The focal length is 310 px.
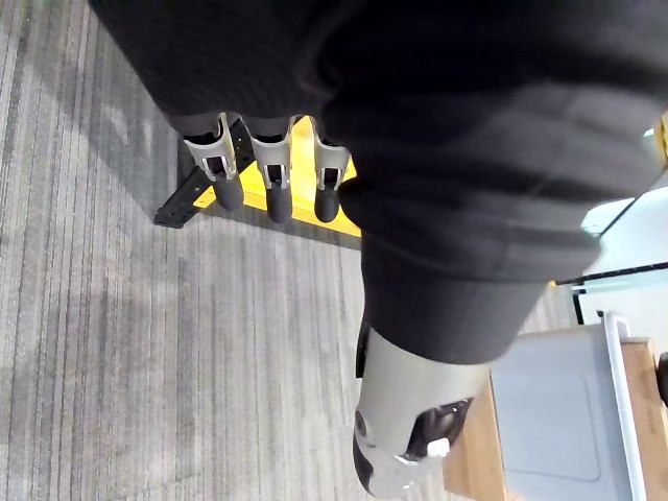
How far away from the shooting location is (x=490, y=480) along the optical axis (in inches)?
40.64

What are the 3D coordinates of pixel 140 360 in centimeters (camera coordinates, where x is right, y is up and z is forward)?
(-33.6, -16.7, 52.9)

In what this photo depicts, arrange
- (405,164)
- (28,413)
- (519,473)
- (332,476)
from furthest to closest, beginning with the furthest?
(519,473) → (332,476) → (28,413) → (405,164)

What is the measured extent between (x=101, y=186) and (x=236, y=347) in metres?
0.372

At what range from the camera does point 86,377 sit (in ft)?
1.575

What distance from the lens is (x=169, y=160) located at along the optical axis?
0.621 meters

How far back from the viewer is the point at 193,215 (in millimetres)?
618

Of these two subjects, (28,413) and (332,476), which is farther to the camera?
(332,476)

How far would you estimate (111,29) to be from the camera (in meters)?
0.063

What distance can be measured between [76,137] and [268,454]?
673mm

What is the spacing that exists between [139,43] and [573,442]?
1.197 metres

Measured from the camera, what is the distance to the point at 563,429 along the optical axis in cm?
90.0

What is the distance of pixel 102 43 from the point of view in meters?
0.586

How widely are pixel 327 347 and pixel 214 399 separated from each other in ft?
0.944

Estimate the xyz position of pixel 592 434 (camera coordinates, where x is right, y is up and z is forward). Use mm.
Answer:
(671, -466, 840)

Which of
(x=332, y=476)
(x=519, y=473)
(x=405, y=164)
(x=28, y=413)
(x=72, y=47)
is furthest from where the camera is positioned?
(x=519, y=473)

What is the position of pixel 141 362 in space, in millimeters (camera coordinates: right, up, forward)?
(-335, -170, 529)

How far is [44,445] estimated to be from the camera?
1.426 ft

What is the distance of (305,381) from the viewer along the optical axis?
0.728 m

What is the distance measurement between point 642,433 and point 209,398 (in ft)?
3.342

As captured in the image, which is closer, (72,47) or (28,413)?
(28,413)

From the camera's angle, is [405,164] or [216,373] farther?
[216,373]

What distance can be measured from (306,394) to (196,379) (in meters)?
0.251
